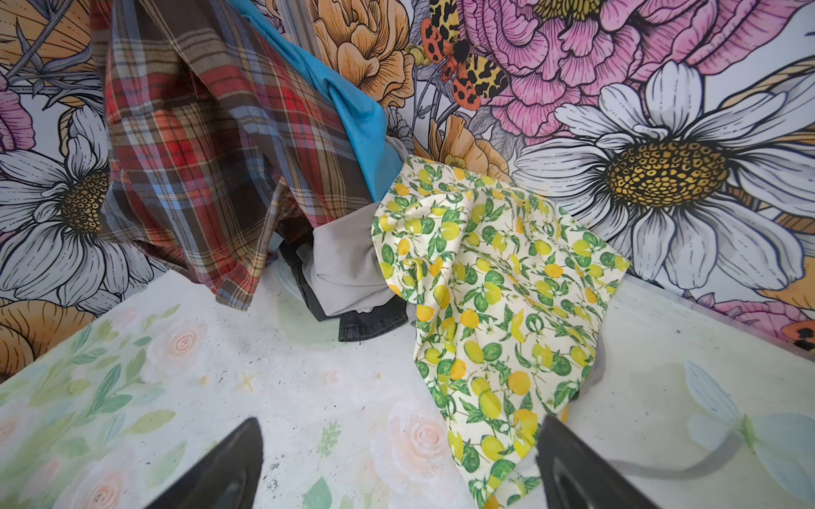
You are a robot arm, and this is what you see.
Along the gripper's pointing axis, does a displacement of 5.6 in leave the fingertips short of the plane level with the turquoise-blue cloth at column 361, row 112? -> yes
Is the gripper situated to the left of the lemon-print cloth at column 510, row 278? -> yes
Direction check: does moving the lemon-print cloth at column 510, row 278 to the turquoise-blue cloth at column 361, row 112 mean going left or right in the image? -> left
